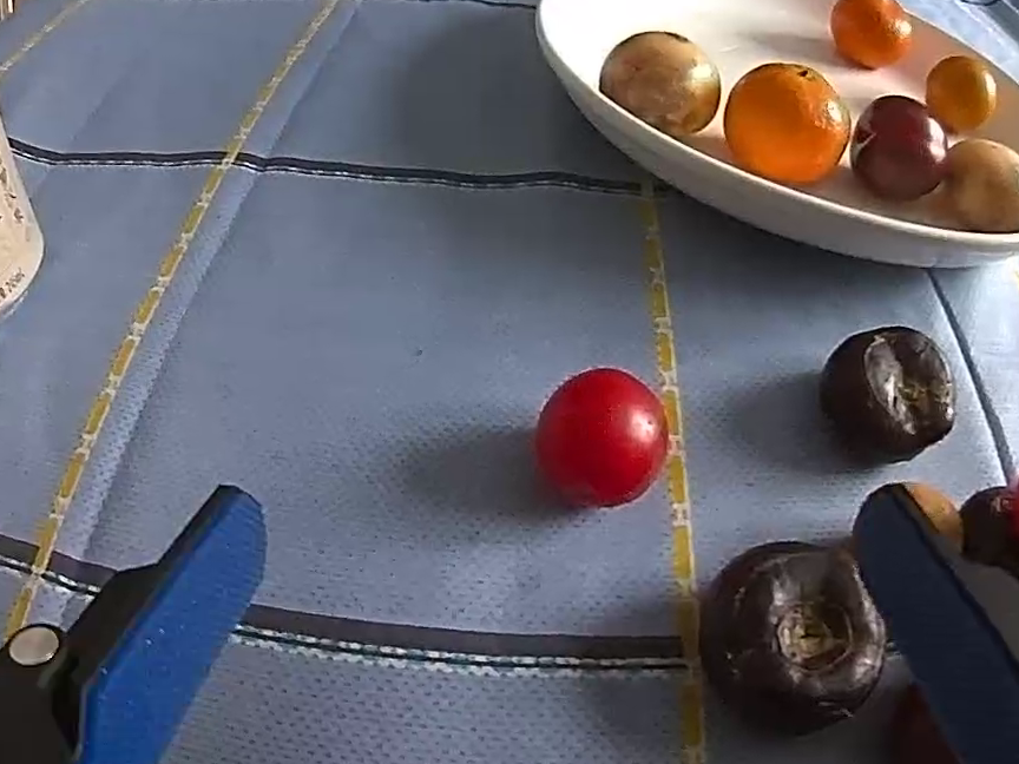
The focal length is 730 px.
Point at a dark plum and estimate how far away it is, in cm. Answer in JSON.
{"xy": [895, 147], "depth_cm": 24.7}
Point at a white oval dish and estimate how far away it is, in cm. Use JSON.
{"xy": [807, 212], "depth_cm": 20.9}
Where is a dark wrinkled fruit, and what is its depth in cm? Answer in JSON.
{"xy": [793, 636], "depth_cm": 13.2}
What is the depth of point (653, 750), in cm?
13.0
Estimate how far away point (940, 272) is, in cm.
25.0
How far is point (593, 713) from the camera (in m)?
0.135
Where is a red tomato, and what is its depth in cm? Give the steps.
Position in the image: (602, 435)
Edges: (600, 367), (600, 507)
Size in the image = 507 − 367 = 140 px
Physical size ≈ 3.2 cm
Distance = focal length × physical size ÷ size in the image = 730 × 3.2 ÷ 140 = 16.7 cm
